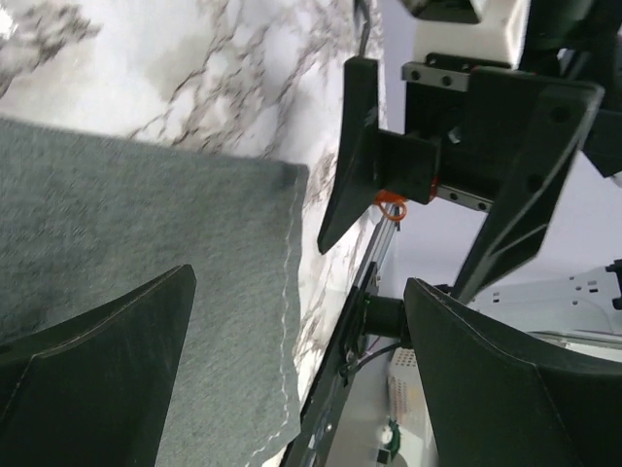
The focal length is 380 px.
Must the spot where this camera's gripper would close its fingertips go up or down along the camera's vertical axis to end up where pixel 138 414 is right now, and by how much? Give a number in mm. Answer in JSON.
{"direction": "down", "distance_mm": 32}

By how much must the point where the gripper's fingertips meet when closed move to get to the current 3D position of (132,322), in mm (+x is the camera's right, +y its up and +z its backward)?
(-43, -4, 45)

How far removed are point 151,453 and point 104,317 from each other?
5.2cm

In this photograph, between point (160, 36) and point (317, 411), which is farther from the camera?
point (317, 411)

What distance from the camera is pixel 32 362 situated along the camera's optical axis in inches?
2.63

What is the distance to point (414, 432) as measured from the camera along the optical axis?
3.094ft

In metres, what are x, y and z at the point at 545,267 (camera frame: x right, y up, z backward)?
(0.485, -0.060, -0.788)

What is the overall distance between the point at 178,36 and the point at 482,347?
0.668 ft

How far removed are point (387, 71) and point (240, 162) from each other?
0.503 metres

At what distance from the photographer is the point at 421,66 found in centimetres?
22.4

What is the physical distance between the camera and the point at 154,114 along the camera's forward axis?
0.187 metres

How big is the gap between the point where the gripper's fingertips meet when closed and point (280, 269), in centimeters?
18.2

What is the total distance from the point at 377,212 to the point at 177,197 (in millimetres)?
446

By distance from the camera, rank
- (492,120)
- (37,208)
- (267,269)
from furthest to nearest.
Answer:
(267,269), (492,120), (37,208)

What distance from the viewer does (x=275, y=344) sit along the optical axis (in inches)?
12.76

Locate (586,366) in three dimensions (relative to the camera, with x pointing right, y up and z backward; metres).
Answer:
(0.048, -0.022, -0.066)

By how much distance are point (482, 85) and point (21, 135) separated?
209 mm

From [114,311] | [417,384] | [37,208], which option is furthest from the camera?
[417,384]

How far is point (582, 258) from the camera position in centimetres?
75.5

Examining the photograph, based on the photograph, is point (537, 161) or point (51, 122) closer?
point (51, 122)

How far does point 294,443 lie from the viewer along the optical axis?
40.4 centimetres

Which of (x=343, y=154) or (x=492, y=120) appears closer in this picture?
(x=492, y=120)

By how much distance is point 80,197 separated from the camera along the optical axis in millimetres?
153

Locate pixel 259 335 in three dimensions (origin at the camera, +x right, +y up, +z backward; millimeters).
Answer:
(-43, -76, -298)

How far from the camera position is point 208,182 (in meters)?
0.231

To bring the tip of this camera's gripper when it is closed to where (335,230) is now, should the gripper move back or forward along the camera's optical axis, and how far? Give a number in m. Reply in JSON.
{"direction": "forward", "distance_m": 0.106}

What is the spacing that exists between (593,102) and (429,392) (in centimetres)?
14.8
